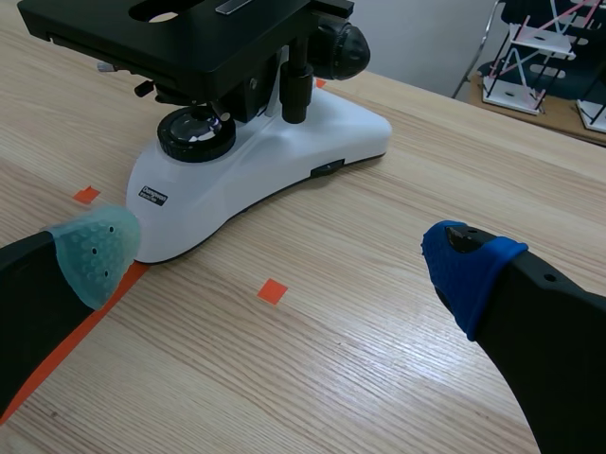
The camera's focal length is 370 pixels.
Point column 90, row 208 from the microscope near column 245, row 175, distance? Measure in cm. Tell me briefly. Roughly 16 centimeters.
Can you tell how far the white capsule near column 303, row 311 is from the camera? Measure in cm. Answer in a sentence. The camera can't see the white capsule from here.
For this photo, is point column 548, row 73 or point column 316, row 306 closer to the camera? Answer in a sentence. Point column 316, row 306 sits closer.
